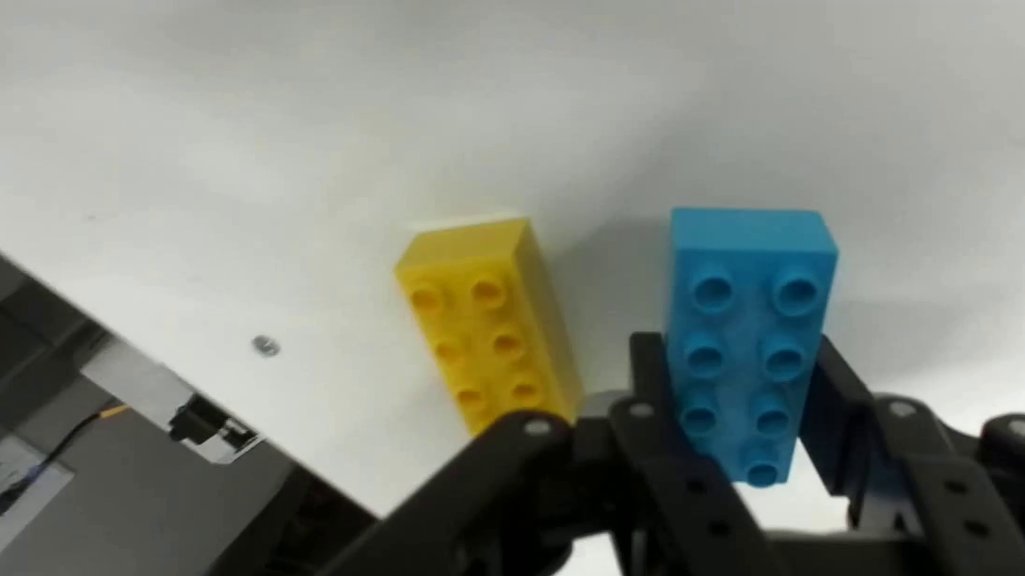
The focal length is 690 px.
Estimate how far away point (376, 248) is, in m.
0.188
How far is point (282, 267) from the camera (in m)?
0.195
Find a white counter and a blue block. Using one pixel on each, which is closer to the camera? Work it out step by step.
White counter: at (233, 160), depth ≈ 17.7 cm
Blue block: at (751, 282), depth ≈ 13.8 cm
Depths: 13.8 < 17.7
Closer to the camera: blue block
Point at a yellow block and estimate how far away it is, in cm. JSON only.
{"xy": [488, 320], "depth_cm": 16.6}
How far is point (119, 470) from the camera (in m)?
1.002
